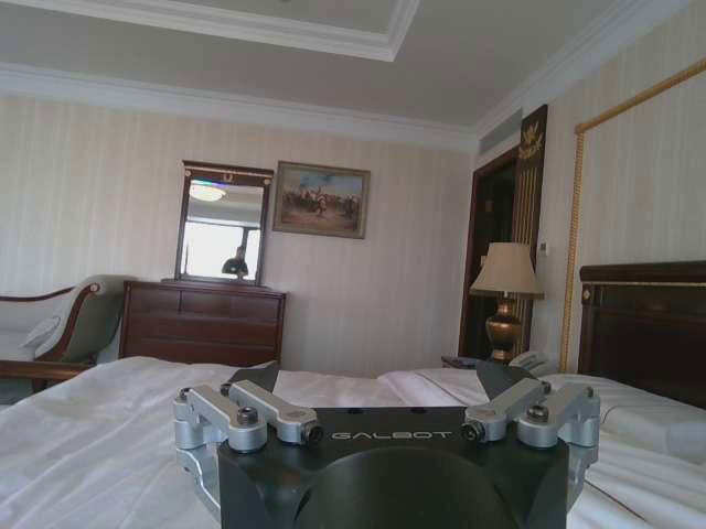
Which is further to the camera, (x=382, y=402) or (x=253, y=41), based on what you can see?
(x=253, y=41)

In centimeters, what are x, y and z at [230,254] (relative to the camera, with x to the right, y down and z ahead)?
(-104.3, -13.7, 362.2)

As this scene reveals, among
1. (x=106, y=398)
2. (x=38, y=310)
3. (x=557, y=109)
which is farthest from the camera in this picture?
(x=38, y=310)

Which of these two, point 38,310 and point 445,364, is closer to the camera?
point 445,364

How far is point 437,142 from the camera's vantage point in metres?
3.90

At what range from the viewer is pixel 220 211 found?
360.6 cm

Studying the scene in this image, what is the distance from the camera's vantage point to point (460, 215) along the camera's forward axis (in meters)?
3.92

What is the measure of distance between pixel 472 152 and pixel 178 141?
2.56 metres

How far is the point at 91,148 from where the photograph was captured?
350.3cm

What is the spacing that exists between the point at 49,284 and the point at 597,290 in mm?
3860

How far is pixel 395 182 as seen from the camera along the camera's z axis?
384.7cm

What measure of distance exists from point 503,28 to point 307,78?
1.44 m

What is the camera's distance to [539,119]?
2803mm

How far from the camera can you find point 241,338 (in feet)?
10.45

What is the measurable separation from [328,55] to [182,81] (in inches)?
51.65

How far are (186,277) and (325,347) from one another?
1297mm

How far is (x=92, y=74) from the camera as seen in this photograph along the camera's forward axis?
3.41 m

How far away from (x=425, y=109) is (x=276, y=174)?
1361 millimetres

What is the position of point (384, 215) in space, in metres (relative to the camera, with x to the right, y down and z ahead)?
(0.257, -0.484, 3.829)

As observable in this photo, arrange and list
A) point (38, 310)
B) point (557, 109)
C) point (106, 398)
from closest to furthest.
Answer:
point (106, 398) < point (557, 109) < point (38, 310)

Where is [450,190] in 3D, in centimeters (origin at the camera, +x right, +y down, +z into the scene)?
(85.8, -72.4, 391.2)

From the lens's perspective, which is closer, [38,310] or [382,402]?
[382,402]

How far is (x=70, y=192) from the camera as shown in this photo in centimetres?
347.5
